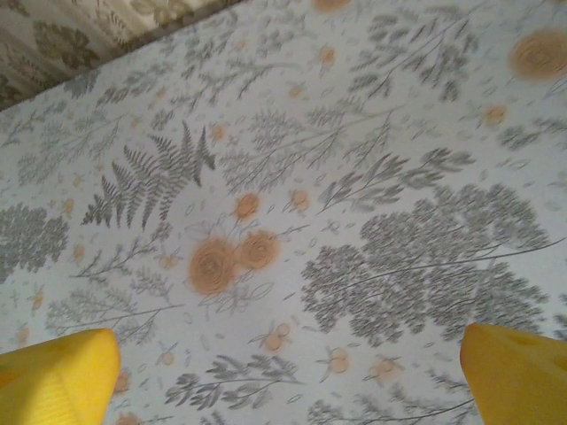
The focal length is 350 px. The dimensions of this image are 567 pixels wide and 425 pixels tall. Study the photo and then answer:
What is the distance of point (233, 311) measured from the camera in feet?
0.853

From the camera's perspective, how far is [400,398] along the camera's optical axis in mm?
205

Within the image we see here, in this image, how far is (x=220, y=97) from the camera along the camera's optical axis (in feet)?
1.081

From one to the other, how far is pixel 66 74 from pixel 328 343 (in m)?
0.476

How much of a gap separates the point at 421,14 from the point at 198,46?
21.9 centimetres

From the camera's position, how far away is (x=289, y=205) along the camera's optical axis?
26.9 centimetres

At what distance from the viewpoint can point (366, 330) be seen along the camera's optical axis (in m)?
0.223

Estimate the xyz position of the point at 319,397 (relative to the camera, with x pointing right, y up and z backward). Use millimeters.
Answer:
(21, -119, -221)

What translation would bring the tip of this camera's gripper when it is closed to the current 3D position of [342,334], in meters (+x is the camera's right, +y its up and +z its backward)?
(0.036, -0.045, -0.135)

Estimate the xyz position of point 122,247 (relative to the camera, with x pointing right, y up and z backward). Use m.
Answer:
(-0.151, -0.032, -0.317)

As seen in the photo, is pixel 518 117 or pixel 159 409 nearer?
pixel 518 117

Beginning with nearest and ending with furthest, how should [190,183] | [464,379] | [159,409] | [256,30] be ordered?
[464,379]
[159,409]
[190,183]
[256,30]

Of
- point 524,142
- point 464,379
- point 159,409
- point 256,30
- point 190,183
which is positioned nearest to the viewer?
point 464,379

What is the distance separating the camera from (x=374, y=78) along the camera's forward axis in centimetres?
27.6

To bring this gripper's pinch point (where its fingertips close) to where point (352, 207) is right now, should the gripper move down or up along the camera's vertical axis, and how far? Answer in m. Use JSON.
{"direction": "up", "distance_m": 0.039}

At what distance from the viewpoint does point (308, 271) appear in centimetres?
24.9

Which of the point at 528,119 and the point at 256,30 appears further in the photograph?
the point at 256,30

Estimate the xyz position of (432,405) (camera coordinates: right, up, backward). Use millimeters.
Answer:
(85, -112, -199)

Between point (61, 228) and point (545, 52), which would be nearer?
point (545, 52)

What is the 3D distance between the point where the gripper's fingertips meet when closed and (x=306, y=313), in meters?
0.151

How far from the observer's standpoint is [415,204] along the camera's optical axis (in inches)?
9.28

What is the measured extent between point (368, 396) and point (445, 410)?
44 mm

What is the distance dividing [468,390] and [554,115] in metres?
0.180

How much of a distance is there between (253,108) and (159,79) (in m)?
0.131

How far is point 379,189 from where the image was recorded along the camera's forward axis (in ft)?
0.813

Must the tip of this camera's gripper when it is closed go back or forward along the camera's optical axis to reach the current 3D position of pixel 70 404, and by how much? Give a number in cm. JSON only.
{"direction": "back", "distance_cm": 1.9}

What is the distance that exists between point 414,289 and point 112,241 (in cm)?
26.8
